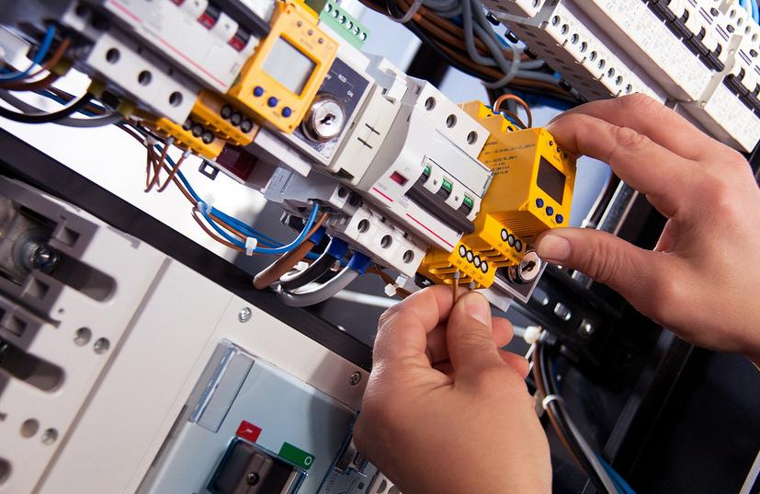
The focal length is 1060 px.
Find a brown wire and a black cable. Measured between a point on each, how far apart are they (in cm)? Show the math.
Brown wire: at (288, 259), depth ~ 61.8 cm
Black cable: at (307, 273), depth ~ 64.7 cm
Difference across the image ~ 1.3 cm
Depth difference = 64.7 - 61.8 = 2.9 cm
Distance = sqrt(difference across the image**2 + depth difference**2) = sqrt(1.3**2 + 2.9**2) = 3.2 cm
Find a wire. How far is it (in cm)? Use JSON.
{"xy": [318, 291], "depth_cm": 63.8}
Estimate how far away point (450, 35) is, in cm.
82.5
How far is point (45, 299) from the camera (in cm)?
54.7
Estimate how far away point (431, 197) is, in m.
0.625
